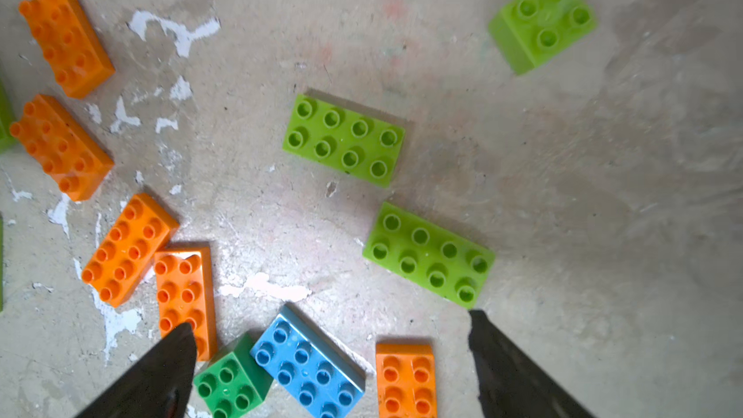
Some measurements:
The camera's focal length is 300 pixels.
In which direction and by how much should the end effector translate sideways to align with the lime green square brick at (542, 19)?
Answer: right by 99 millimeters
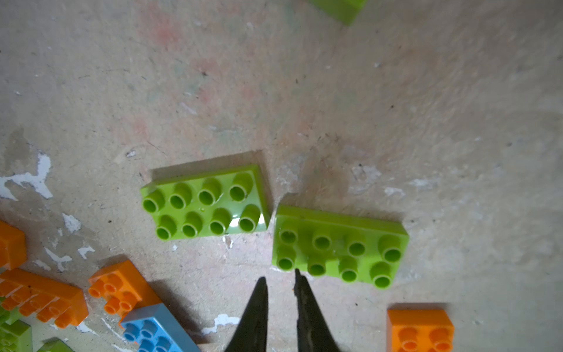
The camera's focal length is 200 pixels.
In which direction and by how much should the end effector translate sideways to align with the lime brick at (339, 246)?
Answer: right by 28 millimeters
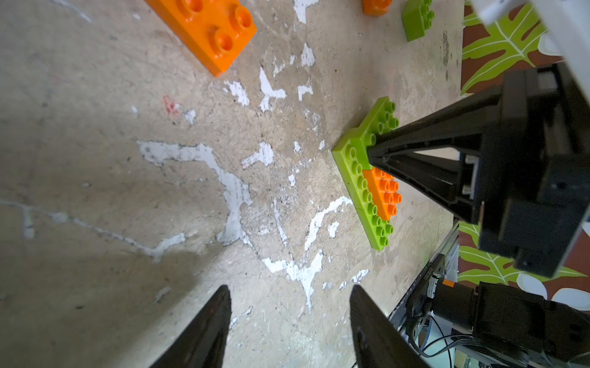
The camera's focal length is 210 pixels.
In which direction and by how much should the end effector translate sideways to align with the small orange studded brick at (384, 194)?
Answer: right by 90 millimeters
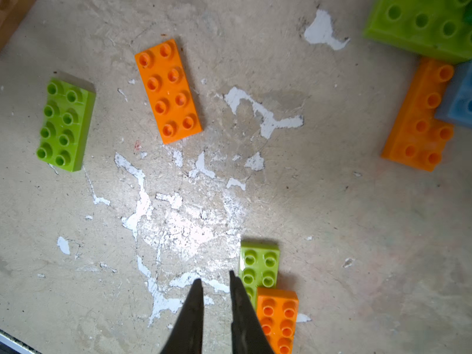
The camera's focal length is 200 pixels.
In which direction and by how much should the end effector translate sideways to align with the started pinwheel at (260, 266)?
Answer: right by 36 millimeters
